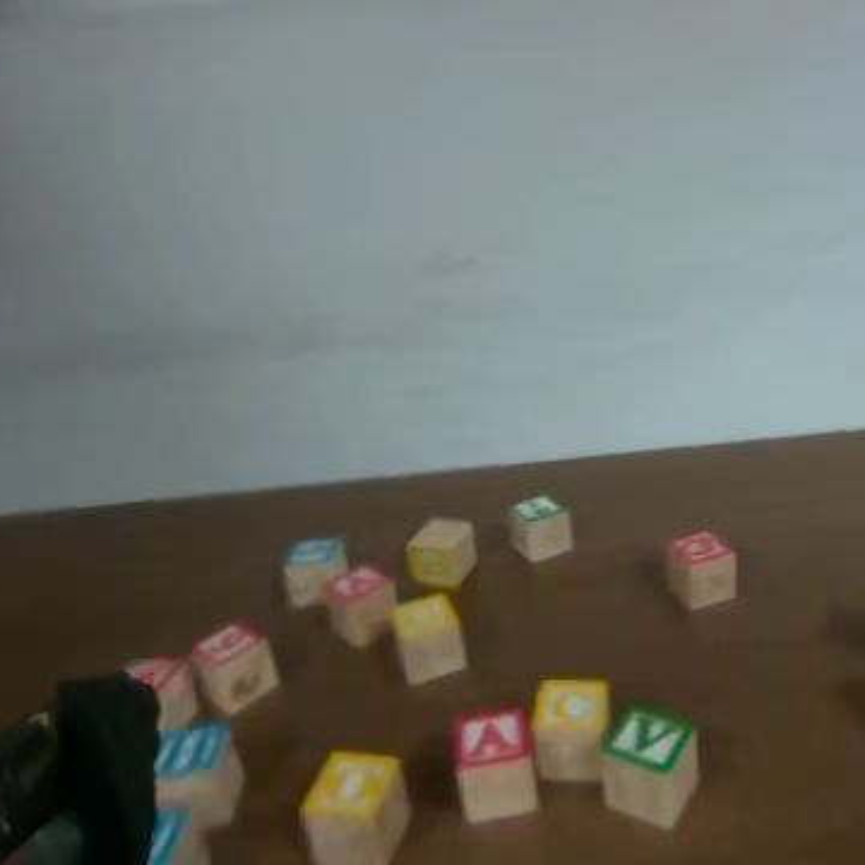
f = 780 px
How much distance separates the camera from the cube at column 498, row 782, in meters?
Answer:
Roughly 0.320 meters from the viewpoint.
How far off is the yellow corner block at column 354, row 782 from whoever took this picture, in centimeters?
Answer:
31.3 centimeters from the camera.
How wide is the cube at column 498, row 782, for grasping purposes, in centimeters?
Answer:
Best guess: 3.1 centimeters.
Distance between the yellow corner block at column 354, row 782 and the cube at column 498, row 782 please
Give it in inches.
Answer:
It comes to 2.3 inches.
